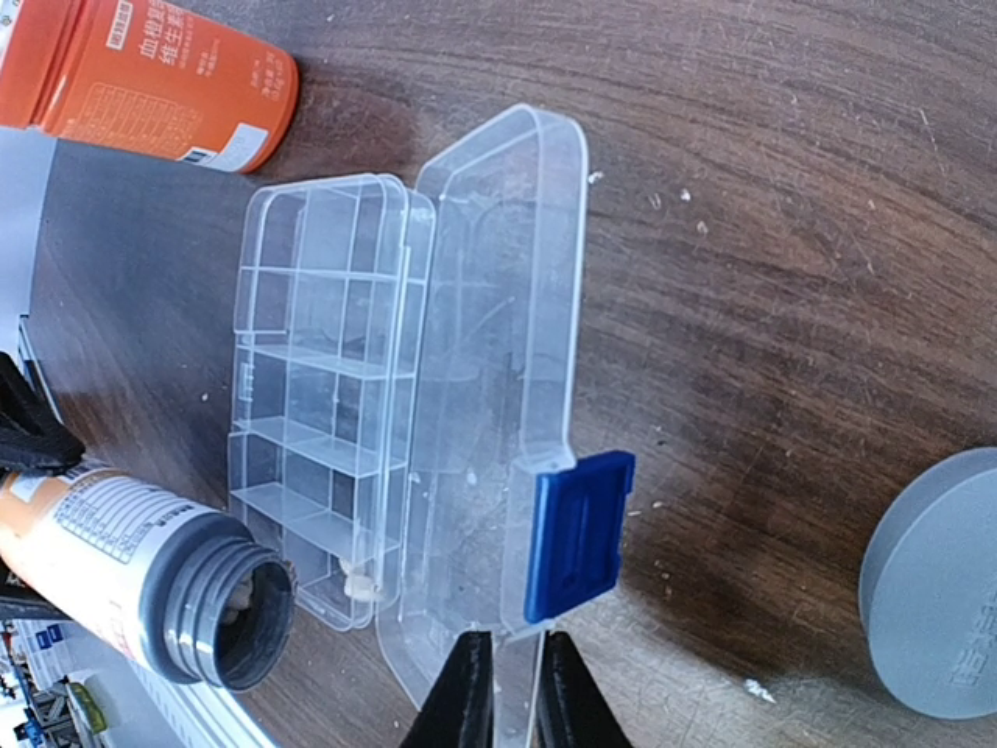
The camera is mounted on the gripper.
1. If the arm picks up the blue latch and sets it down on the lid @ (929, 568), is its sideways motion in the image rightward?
yes
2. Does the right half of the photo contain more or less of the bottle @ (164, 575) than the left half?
less
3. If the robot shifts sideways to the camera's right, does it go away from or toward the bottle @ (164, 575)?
away from
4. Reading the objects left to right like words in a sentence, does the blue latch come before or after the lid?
before
